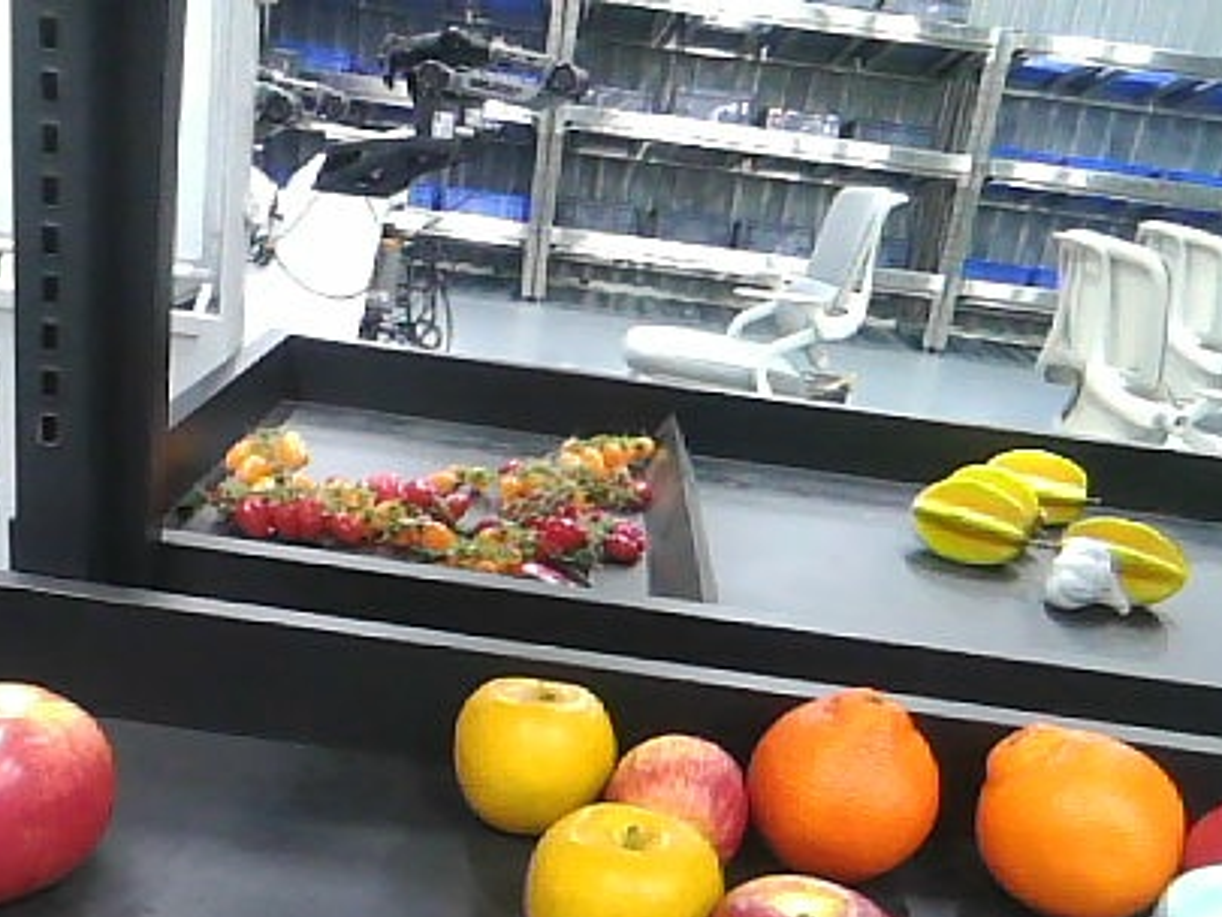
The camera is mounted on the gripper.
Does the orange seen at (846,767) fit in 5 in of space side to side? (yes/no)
yes

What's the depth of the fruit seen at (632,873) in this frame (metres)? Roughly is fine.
0.61 m

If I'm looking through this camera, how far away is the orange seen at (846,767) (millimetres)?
724 mm

